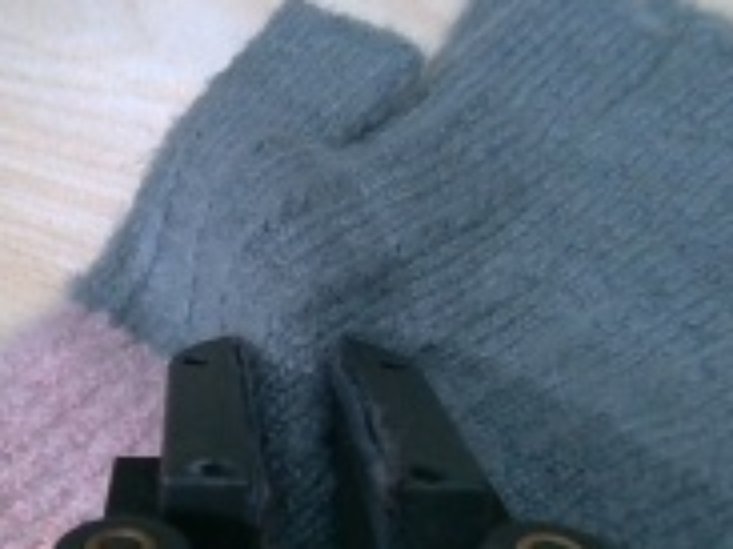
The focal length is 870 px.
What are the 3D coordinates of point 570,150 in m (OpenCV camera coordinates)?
(0.025, -0.015, 0.118)

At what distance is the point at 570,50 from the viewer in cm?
13.3

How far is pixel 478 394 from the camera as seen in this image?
4.07 inches

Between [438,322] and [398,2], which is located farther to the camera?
[398,2]

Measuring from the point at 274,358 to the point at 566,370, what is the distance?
33mm

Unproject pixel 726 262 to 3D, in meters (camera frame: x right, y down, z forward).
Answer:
(0.040, -0.001, 0.108)

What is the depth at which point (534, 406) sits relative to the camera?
0.339 ft

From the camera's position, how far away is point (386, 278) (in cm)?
10.7

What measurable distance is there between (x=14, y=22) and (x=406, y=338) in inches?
4.77

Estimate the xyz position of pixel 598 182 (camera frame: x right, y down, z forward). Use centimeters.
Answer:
(2.7, -1.1, 11.4)

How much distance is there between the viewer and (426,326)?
0.10 meters

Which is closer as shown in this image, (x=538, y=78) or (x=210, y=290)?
(x=210, y=290)

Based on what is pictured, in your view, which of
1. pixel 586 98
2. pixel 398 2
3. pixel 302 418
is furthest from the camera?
pixel 398 2

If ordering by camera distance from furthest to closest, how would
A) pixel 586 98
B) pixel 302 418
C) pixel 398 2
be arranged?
pixel 398 2 → pixel 586 98 → pixel 302 418

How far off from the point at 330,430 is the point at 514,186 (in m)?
0.04

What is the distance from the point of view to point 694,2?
162mm

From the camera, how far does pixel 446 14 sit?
0.545ft

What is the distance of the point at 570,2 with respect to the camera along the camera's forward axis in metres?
0.14

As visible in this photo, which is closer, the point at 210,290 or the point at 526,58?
the point at 210,290

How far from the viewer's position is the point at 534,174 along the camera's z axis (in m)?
0.12

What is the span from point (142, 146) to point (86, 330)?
0.219 feet

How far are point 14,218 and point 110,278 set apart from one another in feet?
0.20

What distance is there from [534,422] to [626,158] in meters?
0.04
